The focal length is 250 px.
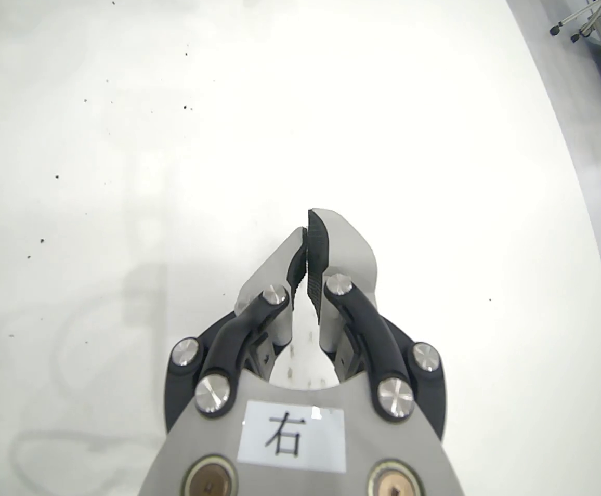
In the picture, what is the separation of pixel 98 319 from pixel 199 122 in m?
0.14

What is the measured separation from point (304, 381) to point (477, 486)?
0.18 m

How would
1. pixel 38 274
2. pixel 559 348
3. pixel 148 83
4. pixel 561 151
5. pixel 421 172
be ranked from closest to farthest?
pixel 38 274 → pixel 148 83 → pixel 421 172 → pixel 559 348 → pixel 561 151

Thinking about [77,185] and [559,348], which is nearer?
[77,185]

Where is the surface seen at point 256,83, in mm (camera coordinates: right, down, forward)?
(-33, -127, 180)

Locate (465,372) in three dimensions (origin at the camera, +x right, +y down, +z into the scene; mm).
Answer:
(133, 99, 202)

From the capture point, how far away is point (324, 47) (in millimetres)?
196

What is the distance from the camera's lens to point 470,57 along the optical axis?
9.36 inches

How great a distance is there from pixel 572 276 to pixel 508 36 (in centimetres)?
28.8

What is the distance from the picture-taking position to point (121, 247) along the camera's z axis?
0.15 m

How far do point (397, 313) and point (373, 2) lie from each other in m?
0.29

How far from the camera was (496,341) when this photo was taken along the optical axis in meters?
0.21

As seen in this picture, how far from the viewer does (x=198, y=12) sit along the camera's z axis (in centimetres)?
17.3

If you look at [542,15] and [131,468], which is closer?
[131,468]

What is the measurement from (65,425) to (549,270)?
407mm

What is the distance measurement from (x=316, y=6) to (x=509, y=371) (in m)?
0.36

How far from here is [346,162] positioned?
0.19 meters

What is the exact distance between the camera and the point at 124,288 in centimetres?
15.0

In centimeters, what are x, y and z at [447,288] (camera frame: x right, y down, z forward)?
(12.1, 3.3, 20.4)

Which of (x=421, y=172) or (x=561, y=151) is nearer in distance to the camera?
(x=421, y=172)

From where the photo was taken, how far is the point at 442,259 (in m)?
0.20

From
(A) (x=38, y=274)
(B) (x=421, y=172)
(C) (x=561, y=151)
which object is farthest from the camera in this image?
(C) (x=561, y=151)

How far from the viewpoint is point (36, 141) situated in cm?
14.3
